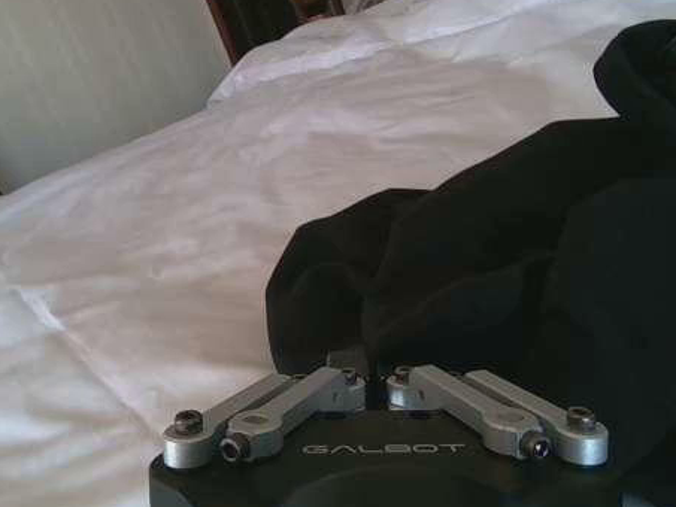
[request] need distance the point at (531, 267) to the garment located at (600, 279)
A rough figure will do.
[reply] Around 3 cm.
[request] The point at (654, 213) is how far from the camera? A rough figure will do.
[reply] Around 20 cm.
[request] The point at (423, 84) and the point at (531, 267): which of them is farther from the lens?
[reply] The point at (423, 84).
